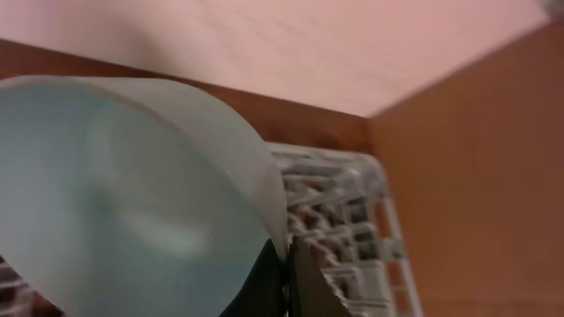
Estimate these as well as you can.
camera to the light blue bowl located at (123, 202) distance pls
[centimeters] 13.9 cm
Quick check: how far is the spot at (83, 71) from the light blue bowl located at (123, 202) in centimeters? 29.2 cm
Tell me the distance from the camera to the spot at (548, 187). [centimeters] 44.0 cm
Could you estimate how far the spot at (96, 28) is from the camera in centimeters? 30.2 cm
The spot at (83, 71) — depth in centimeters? 34.5 cm
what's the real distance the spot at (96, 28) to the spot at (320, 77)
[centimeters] 32.7 cm
